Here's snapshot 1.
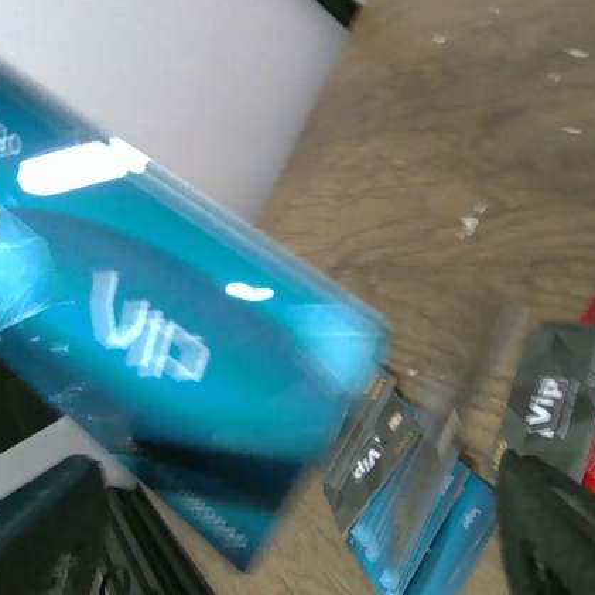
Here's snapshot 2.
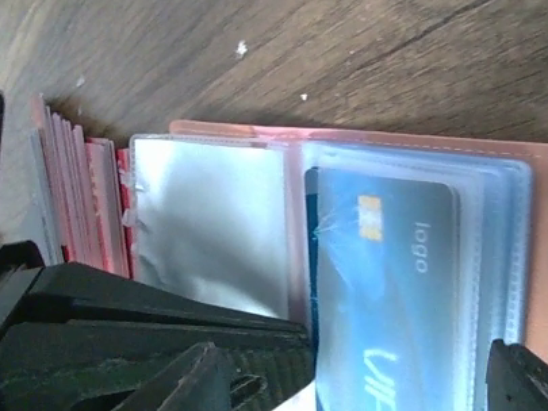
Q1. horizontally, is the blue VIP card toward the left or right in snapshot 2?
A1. right

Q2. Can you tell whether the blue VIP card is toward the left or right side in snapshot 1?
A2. left

